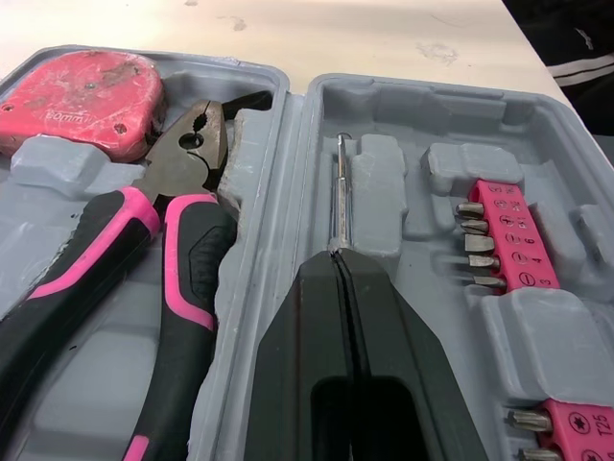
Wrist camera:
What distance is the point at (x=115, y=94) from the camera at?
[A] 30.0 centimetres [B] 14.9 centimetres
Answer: [B] 14.9 centimetres
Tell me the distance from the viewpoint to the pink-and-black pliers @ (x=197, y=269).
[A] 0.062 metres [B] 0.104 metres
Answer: [B] 0.104 metres
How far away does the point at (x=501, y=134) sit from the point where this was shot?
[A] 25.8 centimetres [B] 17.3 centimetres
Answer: [B] 17.3 centimetres
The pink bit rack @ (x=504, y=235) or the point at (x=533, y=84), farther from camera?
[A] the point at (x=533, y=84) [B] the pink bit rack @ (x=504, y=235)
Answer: [A] the point at (x=533, y=84)
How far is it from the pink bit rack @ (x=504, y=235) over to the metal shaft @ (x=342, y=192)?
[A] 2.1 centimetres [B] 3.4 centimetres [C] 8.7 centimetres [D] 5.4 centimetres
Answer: [D] 5.4 centimetres
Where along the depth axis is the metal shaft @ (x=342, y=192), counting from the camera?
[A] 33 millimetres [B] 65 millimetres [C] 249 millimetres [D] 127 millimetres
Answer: [D] 127 millimetres
